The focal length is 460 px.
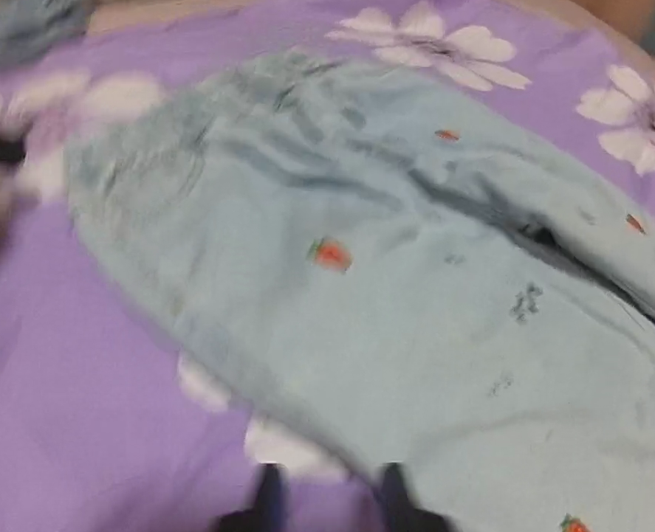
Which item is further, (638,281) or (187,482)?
(638,281)

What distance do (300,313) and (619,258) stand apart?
0.202 m

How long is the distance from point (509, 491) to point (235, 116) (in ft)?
0.894

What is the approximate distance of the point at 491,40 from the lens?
1.950 ft

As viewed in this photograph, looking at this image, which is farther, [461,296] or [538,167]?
[538,167]

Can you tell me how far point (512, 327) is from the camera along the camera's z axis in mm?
210

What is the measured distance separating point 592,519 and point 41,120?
1.395ft

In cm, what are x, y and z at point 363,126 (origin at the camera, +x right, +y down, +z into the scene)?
(2.5, -10.3, 32.2)

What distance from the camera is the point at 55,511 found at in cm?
11.4

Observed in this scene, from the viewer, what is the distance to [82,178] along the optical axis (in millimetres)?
243

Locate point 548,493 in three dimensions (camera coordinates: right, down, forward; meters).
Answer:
(0.089, 0.087, 0.150)

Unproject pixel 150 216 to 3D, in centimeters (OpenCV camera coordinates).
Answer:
(-9.0, -2.8, 22.2)

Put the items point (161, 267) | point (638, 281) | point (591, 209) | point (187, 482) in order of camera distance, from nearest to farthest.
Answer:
point (187, 482)
point (161, 267)
point (638, 281)
point (591, 209)

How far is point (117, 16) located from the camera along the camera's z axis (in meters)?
0.512

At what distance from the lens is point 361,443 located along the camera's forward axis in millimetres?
154

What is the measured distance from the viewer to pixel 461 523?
13.7cm

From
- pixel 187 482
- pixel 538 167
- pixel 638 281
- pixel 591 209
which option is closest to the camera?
pixel 187 482

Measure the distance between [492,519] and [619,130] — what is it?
53.3 cm

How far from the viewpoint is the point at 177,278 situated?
0.642 ft

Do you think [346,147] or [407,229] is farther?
[346,147]

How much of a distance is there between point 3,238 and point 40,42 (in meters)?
0.308

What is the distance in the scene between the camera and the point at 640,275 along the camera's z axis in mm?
239

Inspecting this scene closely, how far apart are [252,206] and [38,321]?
0.404ft
